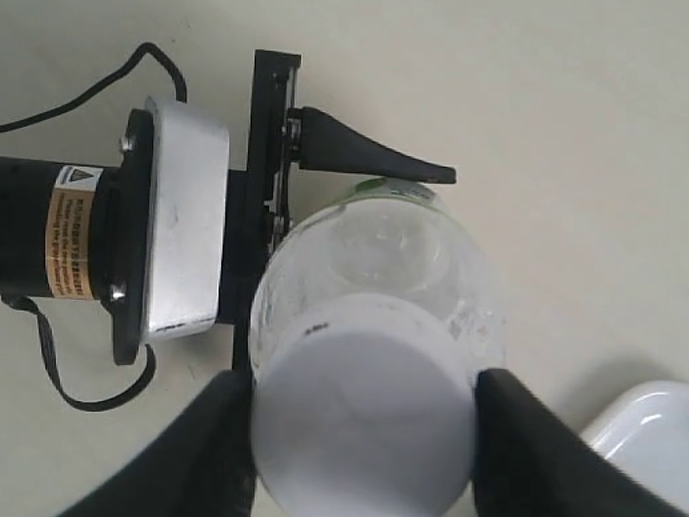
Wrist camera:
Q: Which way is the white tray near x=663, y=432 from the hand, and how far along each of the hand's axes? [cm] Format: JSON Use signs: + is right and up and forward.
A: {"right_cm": 14.2, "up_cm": -11.9, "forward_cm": 15.4}
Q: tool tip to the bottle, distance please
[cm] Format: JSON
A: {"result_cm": 2.5}
